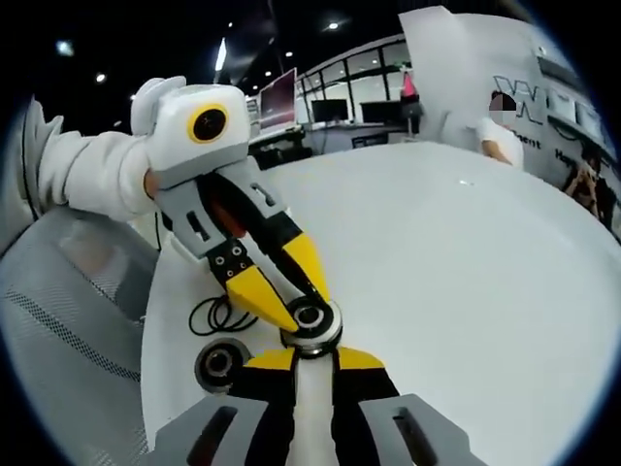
distance from camera to the spot at pixel x=345, y=108?
2160 mm
What's the depth to the spot at pixel x=262, y=91?
729 mm
Estimate how far from the lens the spot at pixel x=358, y=352 is.
93 mm
Tell which is farther away: the spot at pixel x=467, y=150 or the spot at pixel x=306, y=400.
the spot at pixel x=467, y=150
Camera-to-spot at pixel x=441, y=92 range?
1232 mm
